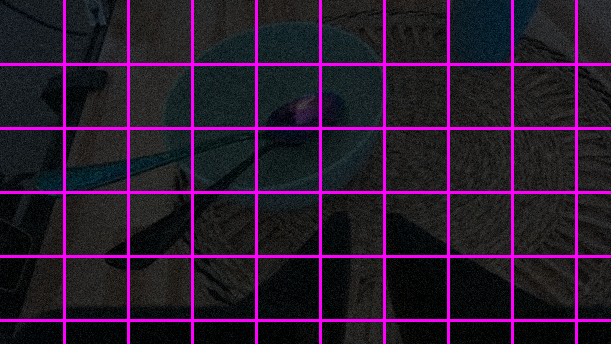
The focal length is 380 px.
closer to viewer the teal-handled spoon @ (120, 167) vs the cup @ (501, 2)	the teal-handled spoon
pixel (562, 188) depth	26.9cm
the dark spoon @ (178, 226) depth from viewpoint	17.5cm
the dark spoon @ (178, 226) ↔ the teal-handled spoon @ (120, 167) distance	6.1cm
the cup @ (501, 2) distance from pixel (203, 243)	30.0cm
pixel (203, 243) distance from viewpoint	27.9cm
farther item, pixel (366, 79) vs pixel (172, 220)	pixel (366, 79)
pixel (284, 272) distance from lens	7.0cm
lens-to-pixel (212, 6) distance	48.2cm
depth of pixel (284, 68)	31.2cm
